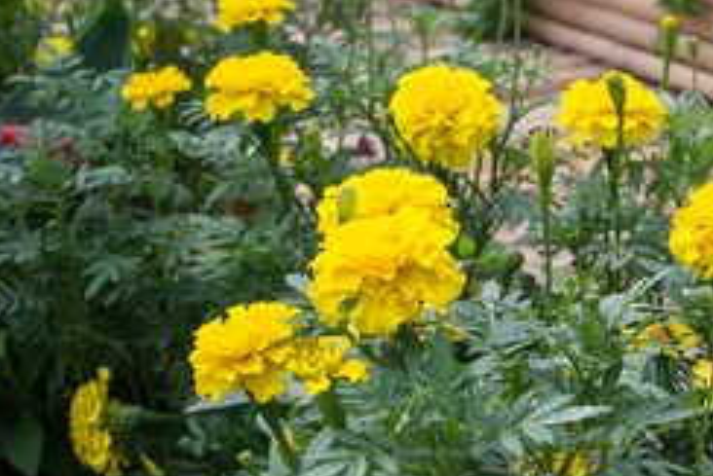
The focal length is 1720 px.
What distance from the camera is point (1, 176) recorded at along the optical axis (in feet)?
5.47

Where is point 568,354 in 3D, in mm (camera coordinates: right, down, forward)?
(134, 74, 1086)

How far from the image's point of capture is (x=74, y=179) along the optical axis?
5.64 feet

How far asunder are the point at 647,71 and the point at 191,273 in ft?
7.32

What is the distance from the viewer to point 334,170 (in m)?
1.65

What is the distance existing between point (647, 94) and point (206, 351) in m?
0.48

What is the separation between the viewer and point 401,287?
0.98 meters

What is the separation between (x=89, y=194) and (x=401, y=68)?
33 cm

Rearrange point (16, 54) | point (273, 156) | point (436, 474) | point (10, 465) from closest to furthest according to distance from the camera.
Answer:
point (436, 474) < point (273, 156) < point (10, 465) < point (16, 54)

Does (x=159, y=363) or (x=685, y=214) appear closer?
(x=685, y=214)

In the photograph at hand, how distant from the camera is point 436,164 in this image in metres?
1.49

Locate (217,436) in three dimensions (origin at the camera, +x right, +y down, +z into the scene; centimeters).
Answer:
(-12, 18, 154)

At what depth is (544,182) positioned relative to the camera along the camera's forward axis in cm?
120

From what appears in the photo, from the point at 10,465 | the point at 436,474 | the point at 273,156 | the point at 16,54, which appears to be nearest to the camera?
the point at 436,474

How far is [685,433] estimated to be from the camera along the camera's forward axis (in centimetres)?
127

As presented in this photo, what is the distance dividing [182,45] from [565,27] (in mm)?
1779

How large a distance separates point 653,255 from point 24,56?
1.11 meters

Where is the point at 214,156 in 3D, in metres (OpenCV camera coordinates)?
(-0.13, -0.07, 1.61)

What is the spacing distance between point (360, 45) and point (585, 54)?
1954mm

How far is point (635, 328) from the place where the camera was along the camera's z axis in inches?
48.3

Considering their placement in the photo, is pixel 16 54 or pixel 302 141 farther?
pixel 16 54

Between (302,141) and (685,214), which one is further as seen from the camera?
(302,141)

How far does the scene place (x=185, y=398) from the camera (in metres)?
1.70
